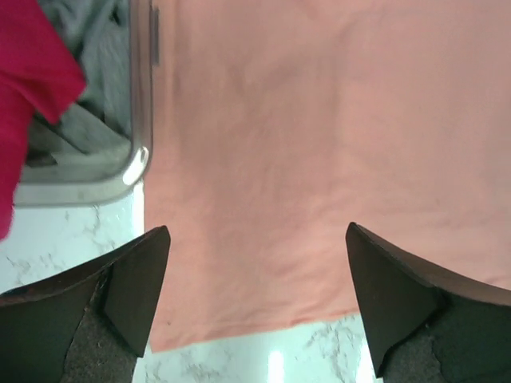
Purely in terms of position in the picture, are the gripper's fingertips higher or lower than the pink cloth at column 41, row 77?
In the picture, the gripper's fingertips appear lower than the pink cloth at column 41, row 77.
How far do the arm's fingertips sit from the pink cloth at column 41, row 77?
I'd put it at 178 mm.
